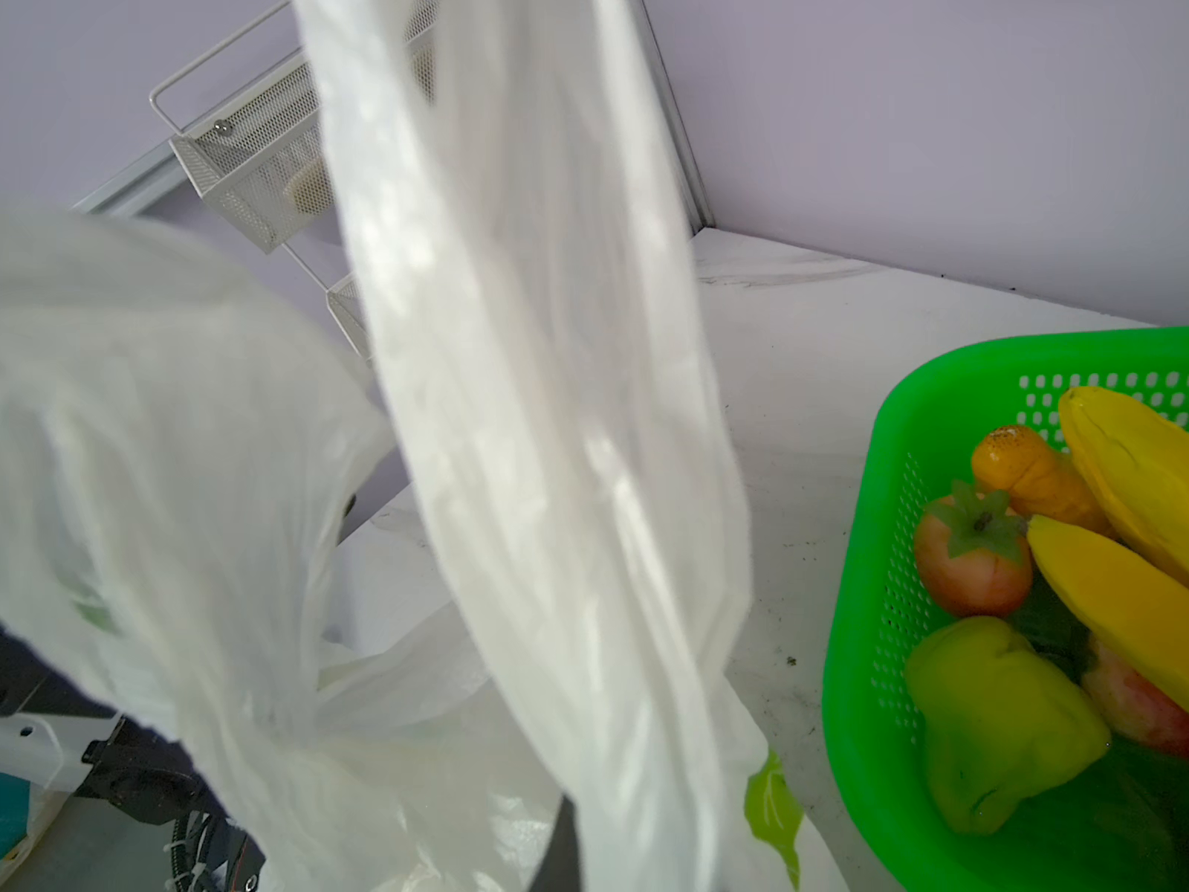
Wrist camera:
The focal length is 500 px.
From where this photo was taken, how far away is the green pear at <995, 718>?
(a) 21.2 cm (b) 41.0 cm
(a)
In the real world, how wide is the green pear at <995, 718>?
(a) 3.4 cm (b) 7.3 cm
(b)
